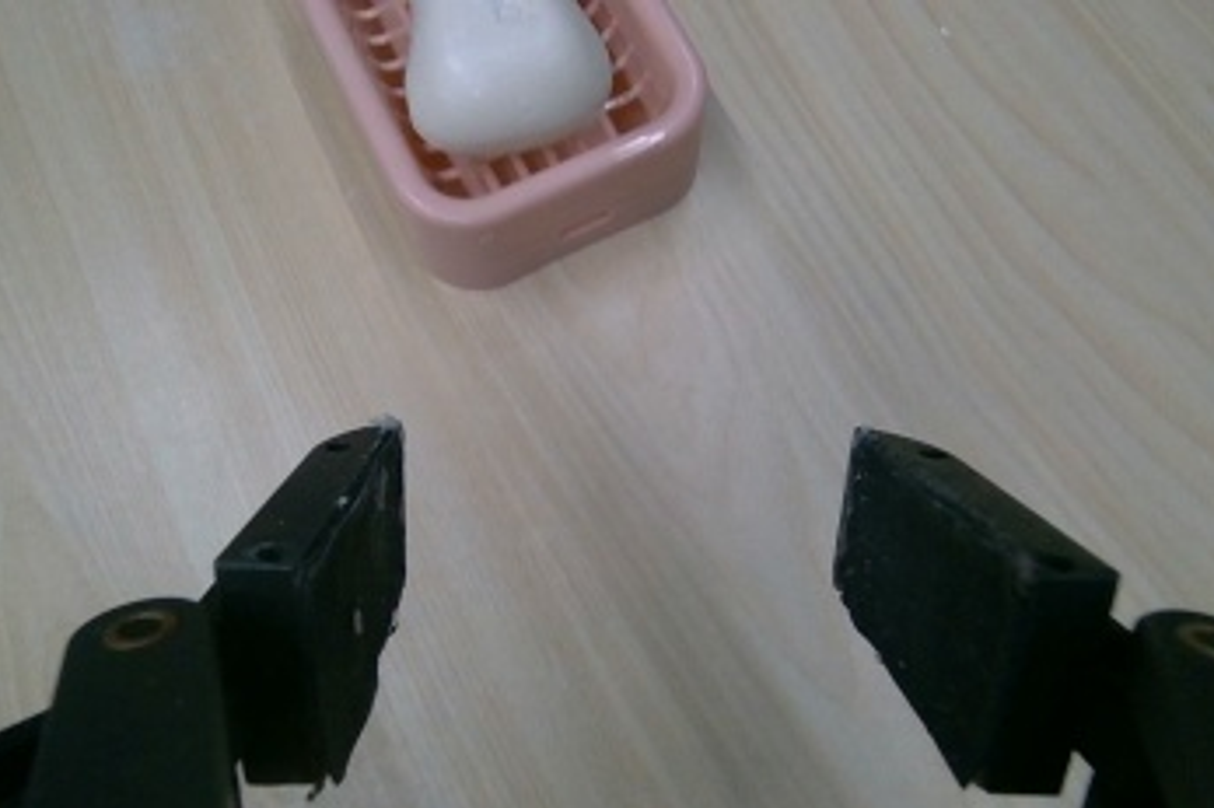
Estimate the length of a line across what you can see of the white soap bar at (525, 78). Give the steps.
True size ≈ 4.9 cm
Endpoints: (407, 78), (610, 78)
Size in the image = 610 − 407 = 203 px
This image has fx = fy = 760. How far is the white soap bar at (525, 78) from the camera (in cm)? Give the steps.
Distance = focal length × true size / size in the image = 760 × 4.9 / 203 = 18.3 cm
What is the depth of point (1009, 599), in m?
0.068
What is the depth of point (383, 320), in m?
0.212
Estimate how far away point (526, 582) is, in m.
0.194
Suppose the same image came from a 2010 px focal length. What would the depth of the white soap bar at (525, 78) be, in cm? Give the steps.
Distance = focal length × true size / size in the image = 2010 × 4.9 / 203 = 48.5 cm
